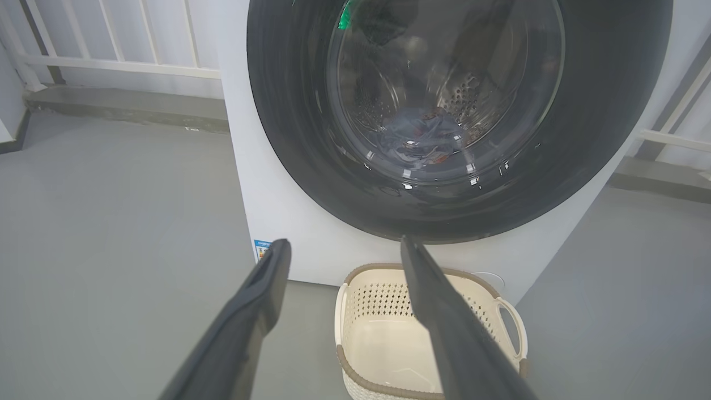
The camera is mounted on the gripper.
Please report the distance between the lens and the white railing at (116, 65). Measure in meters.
1.07 meters.

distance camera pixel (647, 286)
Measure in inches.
It's 27 inches away.

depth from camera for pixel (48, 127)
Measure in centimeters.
Close to 100 centimeters.

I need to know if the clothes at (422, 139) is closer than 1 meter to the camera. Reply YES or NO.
YES

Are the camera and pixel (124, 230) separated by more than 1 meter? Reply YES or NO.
NO

